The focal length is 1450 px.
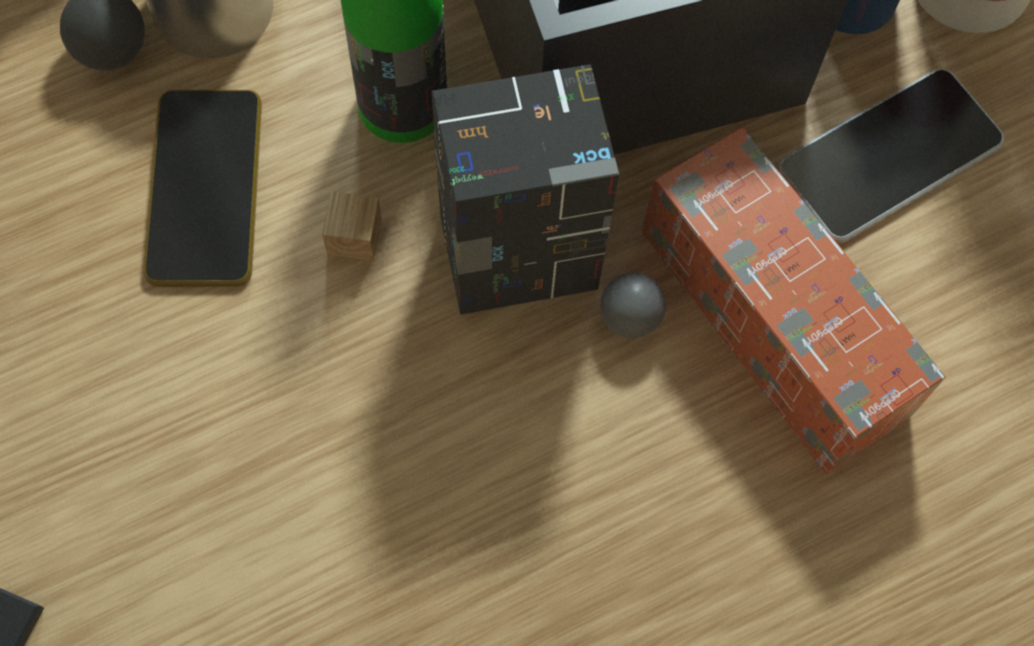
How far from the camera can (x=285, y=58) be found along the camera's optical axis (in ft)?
3.380

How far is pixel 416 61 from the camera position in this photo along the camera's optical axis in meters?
0.916

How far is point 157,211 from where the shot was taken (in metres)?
0.975

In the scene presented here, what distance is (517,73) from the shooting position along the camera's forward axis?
3.145ft

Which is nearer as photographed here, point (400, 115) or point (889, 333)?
point (889, 333)

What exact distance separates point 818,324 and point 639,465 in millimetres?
146

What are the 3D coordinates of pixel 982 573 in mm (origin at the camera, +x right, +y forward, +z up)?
(289, 903, -156)

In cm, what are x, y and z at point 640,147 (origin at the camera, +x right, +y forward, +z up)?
(8.5, 100.8, 12.2)

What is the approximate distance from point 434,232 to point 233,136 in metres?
0.155

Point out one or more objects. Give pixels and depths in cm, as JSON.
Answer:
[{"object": "ball", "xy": [632, 305], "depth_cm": 92.1}]

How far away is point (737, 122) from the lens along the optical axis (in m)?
1.018

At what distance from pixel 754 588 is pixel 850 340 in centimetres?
16.4

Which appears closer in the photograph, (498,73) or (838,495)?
(838,495)

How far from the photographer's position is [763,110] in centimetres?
101.3

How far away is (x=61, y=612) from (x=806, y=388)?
0.471m

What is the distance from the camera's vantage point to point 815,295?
2.902ft

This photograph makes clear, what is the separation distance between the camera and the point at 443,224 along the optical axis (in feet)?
3.170

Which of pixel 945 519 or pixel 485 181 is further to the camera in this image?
pixel 945 519
